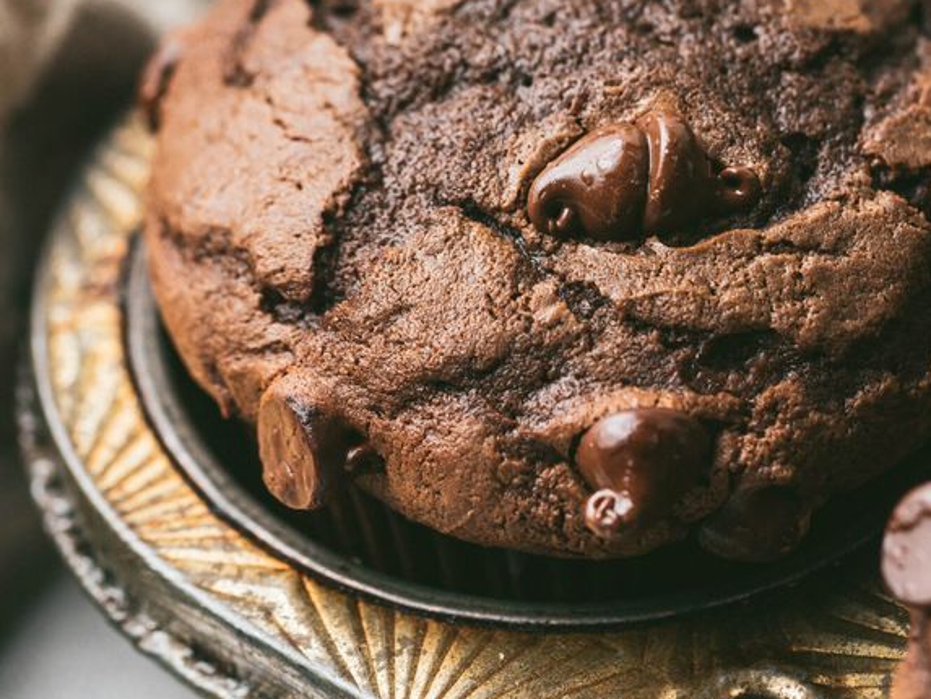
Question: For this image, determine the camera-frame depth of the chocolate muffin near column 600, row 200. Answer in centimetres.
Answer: ~25 centimetres.

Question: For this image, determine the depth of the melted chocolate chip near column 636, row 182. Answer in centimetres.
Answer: ~25 centimetres.

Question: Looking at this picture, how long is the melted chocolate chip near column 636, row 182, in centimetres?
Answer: ~2 centimetres.

